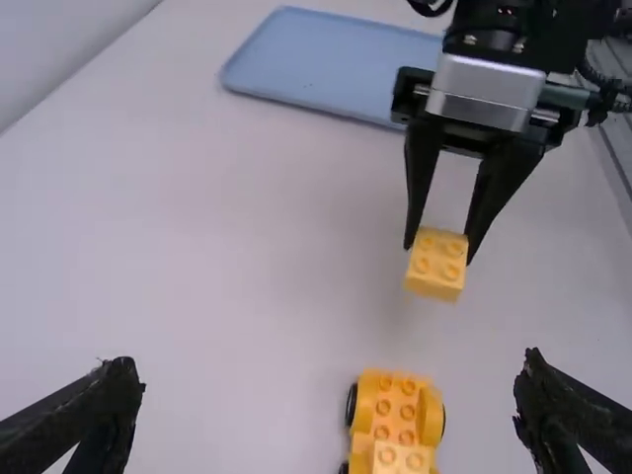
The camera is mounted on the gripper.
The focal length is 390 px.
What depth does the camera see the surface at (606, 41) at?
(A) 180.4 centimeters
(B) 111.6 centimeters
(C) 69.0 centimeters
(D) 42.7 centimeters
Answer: (C) 69.0 centimeters
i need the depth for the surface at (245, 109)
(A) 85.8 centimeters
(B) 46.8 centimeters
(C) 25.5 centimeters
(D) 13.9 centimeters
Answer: (B) 46.8 centimeters
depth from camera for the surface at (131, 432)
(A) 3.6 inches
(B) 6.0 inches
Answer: (A) 3.6 inches
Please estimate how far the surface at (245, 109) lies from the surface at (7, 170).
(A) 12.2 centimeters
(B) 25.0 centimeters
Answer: (B) 25.0 centimeters
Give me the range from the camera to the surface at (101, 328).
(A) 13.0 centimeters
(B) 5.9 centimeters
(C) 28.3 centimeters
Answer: (C) 28.3 centimeters
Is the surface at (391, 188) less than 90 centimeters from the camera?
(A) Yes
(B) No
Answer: (A) Yes
